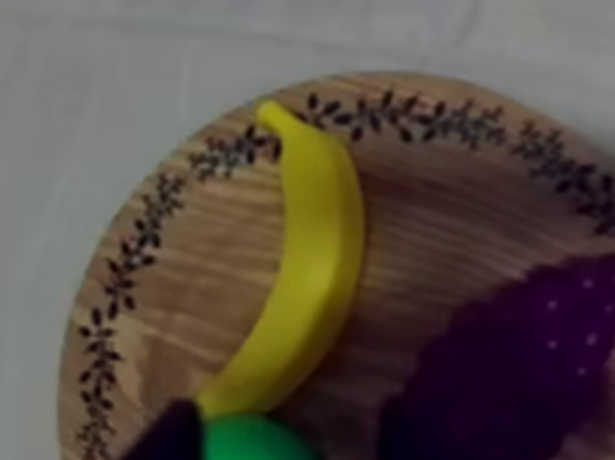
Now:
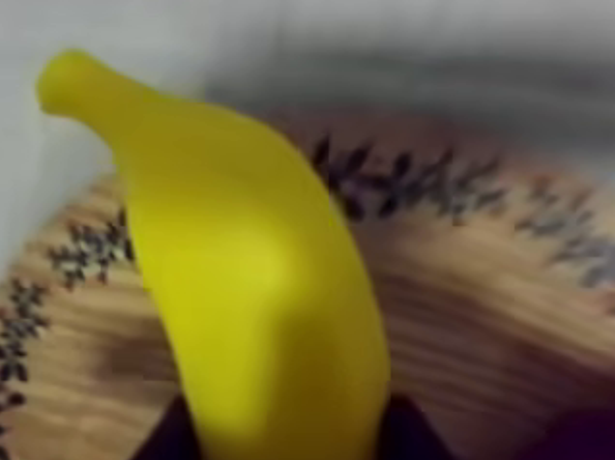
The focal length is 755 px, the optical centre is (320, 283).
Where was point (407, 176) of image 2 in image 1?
[442, 117]
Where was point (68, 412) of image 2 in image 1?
[187, 272]
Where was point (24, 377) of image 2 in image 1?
[157, 244]
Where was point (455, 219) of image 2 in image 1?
[472, 144]
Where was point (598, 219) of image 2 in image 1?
[566, 148]
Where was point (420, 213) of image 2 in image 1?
[450, 140]
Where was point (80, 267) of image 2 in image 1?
[212, 167]
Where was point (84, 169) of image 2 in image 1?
[222, 105]
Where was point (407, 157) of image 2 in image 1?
[442, 104]
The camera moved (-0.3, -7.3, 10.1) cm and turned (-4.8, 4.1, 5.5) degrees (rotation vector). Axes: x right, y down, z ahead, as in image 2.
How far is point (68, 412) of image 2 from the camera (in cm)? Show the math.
Same point in image 1: (187, 272)
Lens distortion: too large to triangulate
Estimated depth ≈ 24.9 cm
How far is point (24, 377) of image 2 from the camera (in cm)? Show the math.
Same point in image 1: (157, 244)
Lens distortion: too large to triangulate
Estimated depth ≈ 25.1 cm
